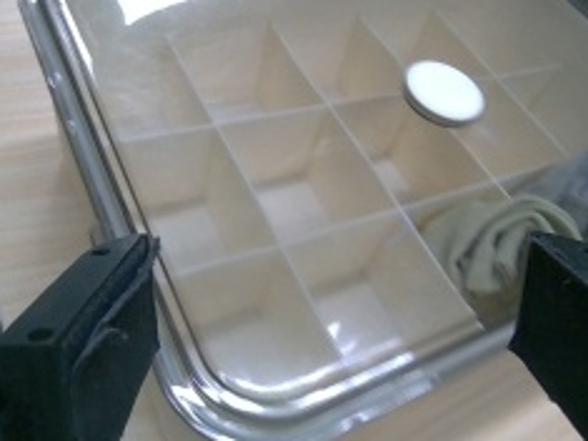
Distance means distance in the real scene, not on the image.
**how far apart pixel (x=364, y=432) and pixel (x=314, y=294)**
roughly 6.2cm

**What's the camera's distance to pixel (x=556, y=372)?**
roughly 8.8cm

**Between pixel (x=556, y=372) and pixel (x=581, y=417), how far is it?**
roughly 0.8cm

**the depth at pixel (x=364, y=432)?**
roughly 21.7cm

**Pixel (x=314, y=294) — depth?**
roughly 24.6cm

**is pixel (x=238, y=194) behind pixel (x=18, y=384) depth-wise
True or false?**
true

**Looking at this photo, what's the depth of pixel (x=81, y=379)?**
roughly 6.7cm

